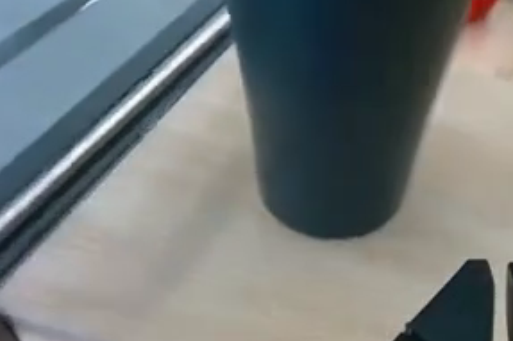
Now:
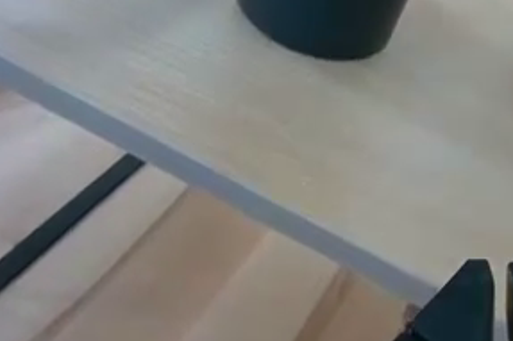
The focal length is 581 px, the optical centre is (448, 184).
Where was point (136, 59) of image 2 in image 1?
[180, 297]
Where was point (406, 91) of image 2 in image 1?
[431, 248]
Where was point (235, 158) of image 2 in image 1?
out of view
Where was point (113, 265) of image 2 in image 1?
out of view
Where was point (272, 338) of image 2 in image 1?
out of view
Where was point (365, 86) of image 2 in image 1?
[391, 255]
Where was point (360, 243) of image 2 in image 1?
out of view
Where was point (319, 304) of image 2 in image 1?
out of view
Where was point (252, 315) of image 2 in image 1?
out of view
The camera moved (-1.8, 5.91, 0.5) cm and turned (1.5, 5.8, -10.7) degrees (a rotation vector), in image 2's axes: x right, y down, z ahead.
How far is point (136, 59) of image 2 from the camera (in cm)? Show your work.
In image 1: (180, 297)
Lens distortion: small
Corrected for the turn = (180, 297) rotated by (-1.5, -5.8, 10.7) degrees = (85, 259)
Shift in y = 259 − 59 = 200 px
Pixels from centre = 259 − 184 = 75 px
Depth = (focal length × move down − pixels from centre × move ahead) / shift = (581 × 5.91 − 75 × 0.5) / 200 = (3433.71 − 37.5) / 200 = 3396.21 / 200 = 17.0 cm
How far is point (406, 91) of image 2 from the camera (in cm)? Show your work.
In image 1: (431, 248)
Lens distortion: small
Corrected for the turn = (431, 248) rotated by (-1.5, -5.8, 10.7) degrees = (359, 254)
Shift in y = 254 − 91 = 163 px
Pixels from centre = 254 − 184 = 70 px
Depth = (focal length × move down − pixels from centre × move ahead) / shift = (581 × 5.91 − 70 × 0.5) / 163 = (3433.71 − 35) / 163 = 3398.71 / 163 = 20.9 cm
